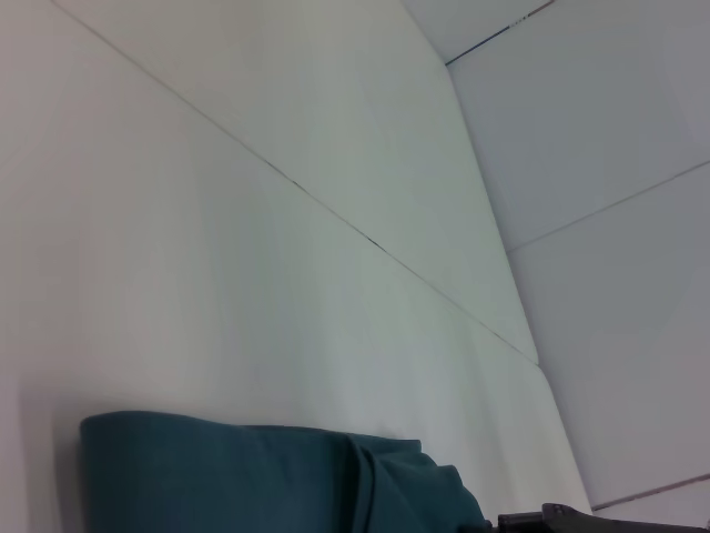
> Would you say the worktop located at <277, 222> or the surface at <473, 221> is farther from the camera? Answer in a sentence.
It would be the surface at <473, 221>.
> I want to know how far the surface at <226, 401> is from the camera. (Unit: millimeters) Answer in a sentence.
The surface at <226, 401> sits about 321 millimetres away.
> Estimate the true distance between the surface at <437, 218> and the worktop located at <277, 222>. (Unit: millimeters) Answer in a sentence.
That's roughly 362 millimetres.
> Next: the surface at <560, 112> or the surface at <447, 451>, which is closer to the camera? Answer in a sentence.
I'd say the surface at <447, 451>.
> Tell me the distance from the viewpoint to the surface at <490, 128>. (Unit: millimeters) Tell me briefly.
Depth: 1088 millimetres.
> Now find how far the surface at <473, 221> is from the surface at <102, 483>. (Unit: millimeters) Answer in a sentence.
It's about 733 millimetres.
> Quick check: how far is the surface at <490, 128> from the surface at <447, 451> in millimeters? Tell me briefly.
approx 691 millimetres
